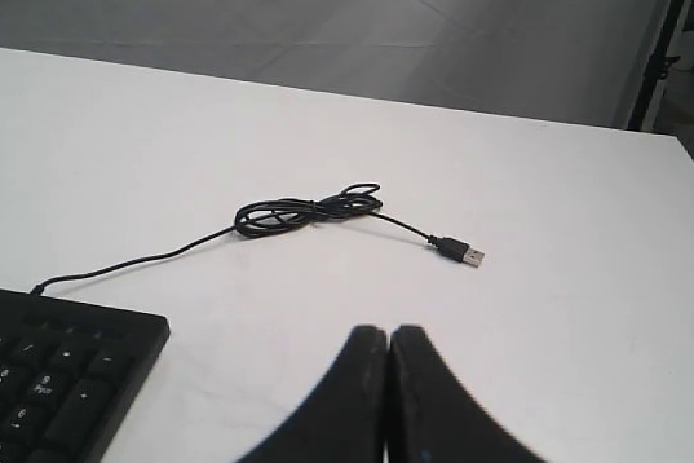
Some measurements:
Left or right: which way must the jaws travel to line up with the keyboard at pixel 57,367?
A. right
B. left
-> B. left
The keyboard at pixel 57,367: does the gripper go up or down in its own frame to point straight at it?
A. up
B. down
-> B. down
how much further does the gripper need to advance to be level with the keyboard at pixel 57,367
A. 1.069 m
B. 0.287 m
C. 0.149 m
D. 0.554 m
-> C. 0.149 m
